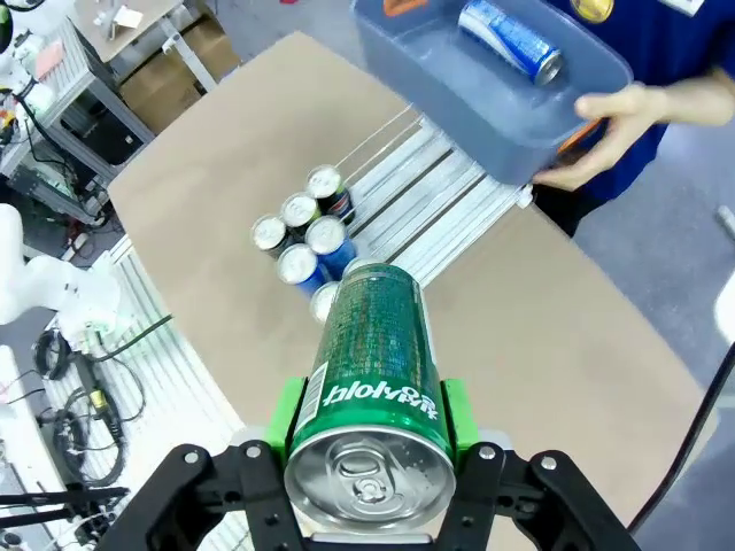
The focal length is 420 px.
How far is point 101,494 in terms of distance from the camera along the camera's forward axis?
63.8 centimetres

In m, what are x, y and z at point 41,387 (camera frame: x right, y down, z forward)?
(-0.933, 0.289, 0.900)

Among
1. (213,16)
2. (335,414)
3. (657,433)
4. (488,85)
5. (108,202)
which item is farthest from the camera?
(108,202)

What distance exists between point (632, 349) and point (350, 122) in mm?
635

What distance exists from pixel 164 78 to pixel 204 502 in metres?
2.07

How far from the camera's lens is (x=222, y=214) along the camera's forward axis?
74.1 centimetres

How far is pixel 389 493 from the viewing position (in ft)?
0.35

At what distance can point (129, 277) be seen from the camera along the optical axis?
35.81 inches

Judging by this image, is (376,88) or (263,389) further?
(376,88)

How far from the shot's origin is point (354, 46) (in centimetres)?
185.9

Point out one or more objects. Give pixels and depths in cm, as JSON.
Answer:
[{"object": "green can", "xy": [364, 343], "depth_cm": 13.5}]

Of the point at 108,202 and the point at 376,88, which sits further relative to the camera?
the point at 108,202

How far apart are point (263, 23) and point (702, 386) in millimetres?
2869

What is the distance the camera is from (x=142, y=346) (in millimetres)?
850

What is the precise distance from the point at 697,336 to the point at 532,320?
1.32m

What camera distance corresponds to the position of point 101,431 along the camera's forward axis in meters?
0.81

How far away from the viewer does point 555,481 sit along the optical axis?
0.09m

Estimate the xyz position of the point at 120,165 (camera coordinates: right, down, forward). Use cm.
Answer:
(-125.7, -61.2, 178.4)
